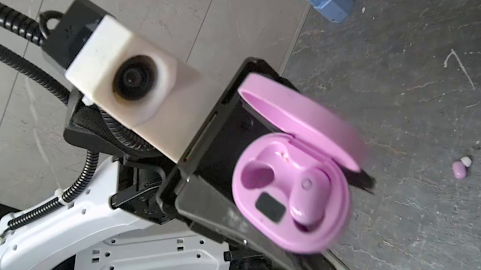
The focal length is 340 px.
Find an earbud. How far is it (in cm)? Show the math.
Pixel: (310, 192)
Opposite edges: (291, 191), (327, 202)
Apparent size = sqrt((327 - 291)**2 + (202 - 191)**2) = 38 px
Actual size ~ 1.5 cm
Distance = focal length * actual size / apparent size = 340 * 1.5 / 38 = 13.4 cm
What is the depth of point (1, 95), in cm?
55.0
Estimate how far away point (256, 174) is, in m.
0.161
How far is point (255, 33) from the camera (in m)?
0.773
